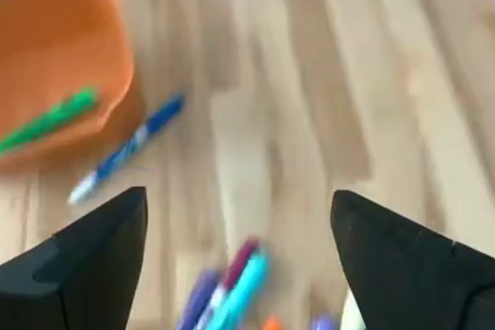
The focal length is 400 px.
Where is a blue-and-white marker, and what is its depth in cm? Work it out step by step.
Position in the image: (161, 118)
Edges: (71, 203), (183, 97)
Span in pixels = √((183 - 71)² + (203 - 97)²) = 154 px
True span ≈ 14.0 cm
Distance = focal length · true span / span in pixels = 400 · 14.0 / 154 = 36.4 cm
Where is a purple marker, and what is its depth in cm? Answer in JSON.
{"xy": [324, 325], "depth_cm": 29.3}
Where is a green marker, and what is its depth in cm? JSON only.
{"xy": [81, 101], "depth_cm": 37.8}
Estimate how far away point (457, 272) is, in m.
0.06
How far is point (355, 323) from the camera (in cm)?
29.3
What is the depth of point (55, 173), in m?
0.37
